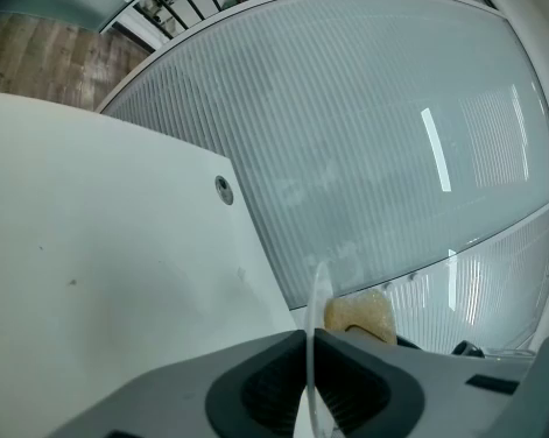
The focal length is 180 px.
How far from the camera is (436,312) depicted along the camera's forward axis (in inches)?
18.04

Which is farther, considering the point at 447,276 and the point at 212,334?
the point at 447,276

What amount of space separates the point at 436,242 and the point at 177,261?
0.69 meters

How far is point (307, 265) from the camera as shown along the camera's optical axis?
0.52m

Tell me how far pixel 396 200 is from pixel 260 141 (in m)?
0.44

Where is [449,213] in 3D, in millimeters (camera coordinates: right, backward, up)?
(565, -409, 36)

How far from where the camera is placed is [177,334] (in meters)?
0.15

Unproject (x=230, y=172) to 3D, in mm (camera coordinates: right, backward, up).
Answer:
(-109, -435, 113)

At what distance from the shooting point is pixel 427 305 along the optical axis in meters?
0.46

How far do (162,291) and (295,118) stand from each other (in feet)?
1.66

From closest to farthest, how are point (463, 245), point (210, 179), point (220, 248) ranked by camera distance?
point (220, 248)
point (210, 179)
point (463, 245)

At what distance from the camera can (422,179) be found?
42.0cm

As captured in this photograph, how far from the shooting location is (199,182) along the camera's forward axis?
0.30 meters

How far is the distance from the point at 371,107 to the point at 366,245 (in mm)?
415

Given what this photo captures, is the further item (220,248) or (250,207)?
(250,207)

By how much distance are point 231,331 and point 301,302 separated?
36.8cm

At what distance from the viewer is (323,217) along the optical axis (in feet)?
1.62

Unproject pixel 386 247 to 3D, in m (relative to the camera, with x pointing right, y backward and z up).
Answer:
(0.343, -0.468, -0.083)

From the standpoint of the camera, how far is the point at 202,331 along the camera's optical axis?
18.1 centimetres

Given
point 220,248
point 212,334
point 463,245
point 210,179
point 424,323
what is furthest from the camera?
point 424,323

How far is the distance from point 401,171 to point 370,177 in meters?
0.10

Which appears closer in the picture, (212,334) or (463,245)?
(212,334)

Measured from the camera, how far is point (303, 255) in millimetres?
518
